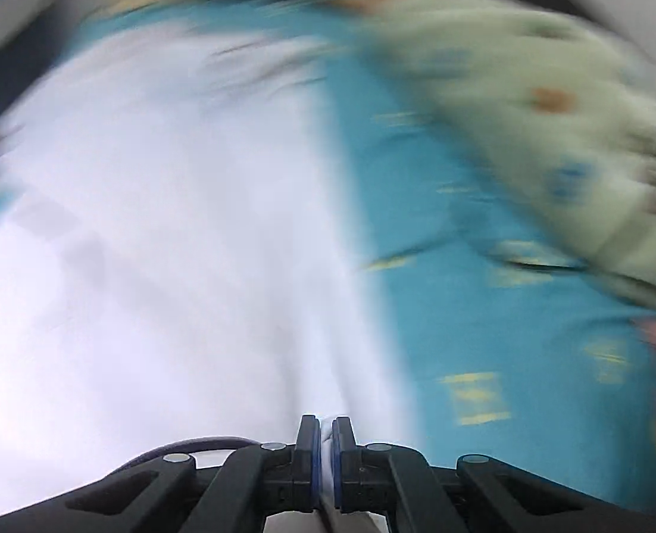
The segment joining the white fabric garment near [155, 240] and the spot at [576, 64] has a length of 517 mm.
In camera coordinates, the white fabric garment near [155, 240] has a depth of 353 mm.
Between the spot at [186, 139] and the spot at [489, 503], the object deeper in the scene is the spot at [186, 139].
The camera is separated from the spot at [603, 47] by 453 mm.
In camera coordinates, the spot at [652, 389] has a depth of 354 mm.
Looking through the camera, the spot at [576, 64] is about 453 mm away.
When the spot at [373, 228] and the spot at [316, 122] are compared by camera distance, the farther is the spot at [316, 122].
